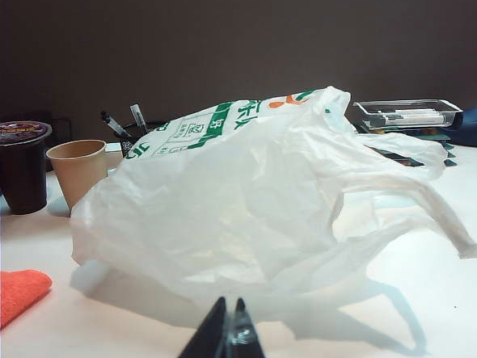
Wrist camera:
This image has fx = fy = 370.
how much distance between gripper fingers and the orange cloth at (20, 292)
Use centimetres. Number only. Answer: 34.1
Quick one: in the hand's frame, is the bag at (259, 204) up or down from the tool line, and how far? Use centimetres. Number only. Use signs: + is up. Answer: -10.2
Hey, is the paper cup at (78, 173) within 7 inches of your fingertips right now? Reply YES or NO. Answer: NO
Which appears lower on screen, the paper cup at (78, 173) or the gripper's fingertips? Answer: the gripper's fingertips
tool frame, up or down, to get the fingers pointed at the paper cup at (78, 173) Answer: down
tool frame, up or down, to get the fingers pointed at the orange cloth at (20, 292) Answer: down
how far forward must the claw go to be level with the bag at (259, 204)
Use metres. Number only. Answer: 0.192
